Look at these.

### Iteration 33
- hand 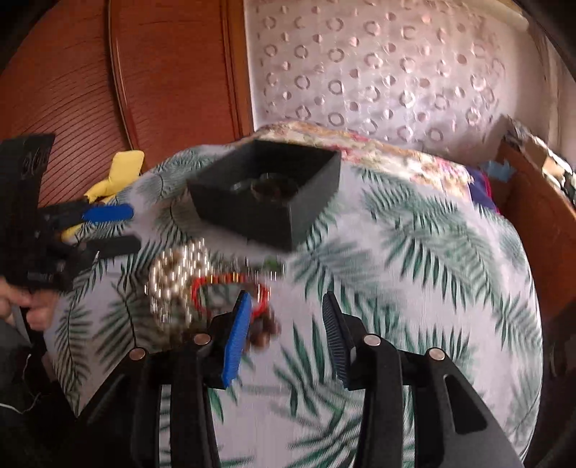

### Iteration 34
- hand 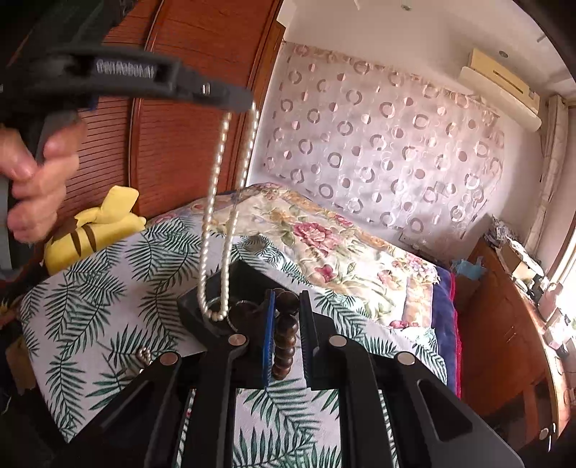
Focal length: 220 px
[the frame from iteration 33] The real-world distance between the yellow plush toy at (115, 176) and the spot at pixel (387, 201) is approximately 27.1 in.
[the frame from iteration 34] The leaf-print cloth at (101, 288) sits 10.7 in from the camera.
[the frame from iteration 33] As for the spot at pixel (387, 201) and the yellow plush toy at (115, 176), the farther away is the yellow plush toy at (115, 176).
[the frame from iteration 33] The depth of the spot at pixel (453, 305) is 5.9 in.
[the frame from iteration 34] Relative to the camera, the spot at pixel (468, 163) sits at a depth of 52.4 in.
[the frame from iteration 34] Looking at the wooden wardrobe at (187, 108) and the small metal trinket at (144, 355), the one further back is the wooden wardrobe.
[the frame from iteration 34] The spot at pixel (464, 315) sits 50.0 in from the camera.
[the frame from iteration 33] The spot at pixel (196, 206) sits 9.2 in from the camera.
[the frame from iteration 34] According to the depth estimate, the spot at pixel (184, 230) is 18.4 in from the camera.
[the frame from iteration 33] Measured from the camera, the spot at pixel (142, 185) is 13.6 in away.
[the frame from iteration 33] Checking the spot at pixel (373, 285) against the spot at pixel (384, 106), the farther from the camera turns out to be the spot at pixel (384, 106).
